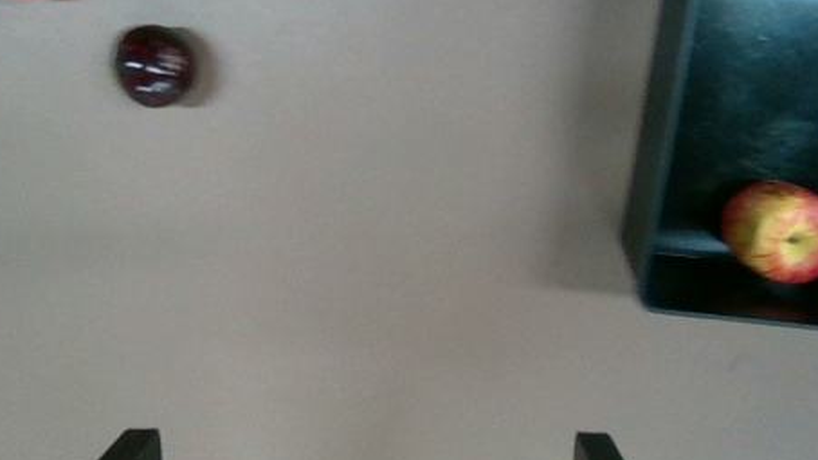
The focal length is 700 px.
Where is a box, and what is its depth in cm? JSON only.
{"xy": [772, 87], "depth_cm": 51.8}
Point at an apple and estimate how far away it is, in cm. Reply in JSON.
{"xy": [784, 231], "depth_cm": 48.0}
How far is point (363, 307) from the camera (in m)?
0.590
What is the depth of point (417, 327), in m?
0.591
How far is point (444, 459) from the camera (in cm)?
62.2
